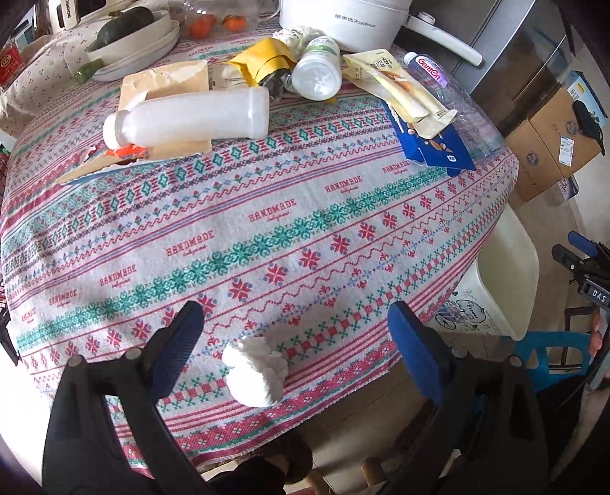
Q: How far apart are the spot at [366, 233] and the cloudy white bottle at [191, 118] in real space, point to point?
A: ~17.8cm.
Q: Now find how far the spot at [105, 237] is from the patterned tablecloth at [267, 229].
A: ~14.3cm.
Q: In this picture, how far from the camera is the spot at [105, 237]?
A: ~15.3cm.
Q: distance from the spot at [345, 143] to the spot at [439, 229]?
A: ~12.9cm.
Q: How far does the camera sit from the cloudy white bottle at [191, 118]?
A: ~16.5cm.
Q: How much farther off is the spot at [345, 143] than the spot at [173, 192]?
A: ~4.5cm.
